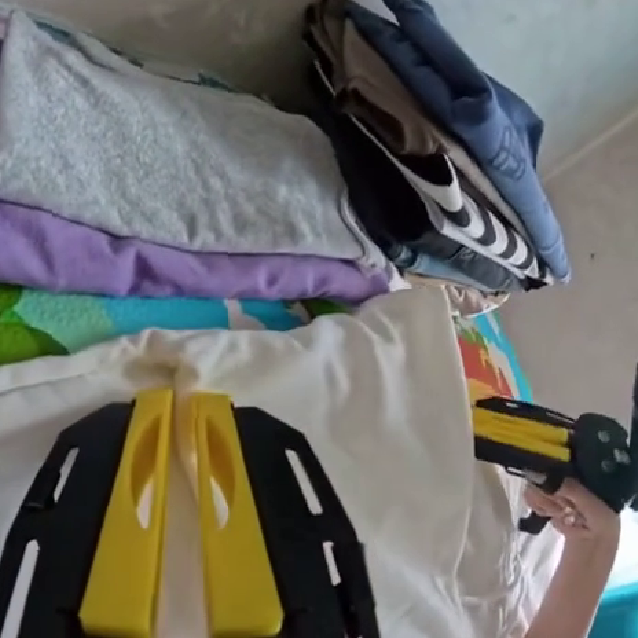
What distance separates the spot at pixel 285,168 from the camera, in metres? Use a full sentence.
The spot at pixel 285,168 sits 0.345 m from the camera.
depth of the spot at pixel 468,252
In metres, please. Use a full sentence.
The distance from the camera to the spot at pixel 468,252 is 0.465 m.
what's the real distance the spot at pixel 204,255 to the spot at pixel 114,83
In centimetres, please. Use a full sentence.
Taking depth into account, the spot at pixel 204,255 and the spot at pixel 114,83 are 17.6 cm apart.
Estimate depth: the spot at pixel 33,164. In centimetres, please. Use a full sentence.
From the viewpoint of this photo, the spot at pixel 33,164 is 15.3 cm away.
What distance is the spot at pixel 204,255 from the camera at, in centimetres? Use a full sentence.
From the viewpoint of this photo, the spot at pixel 204,255 is 23.7 cm away.
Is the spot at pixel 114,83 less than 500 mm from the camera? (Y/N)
Y
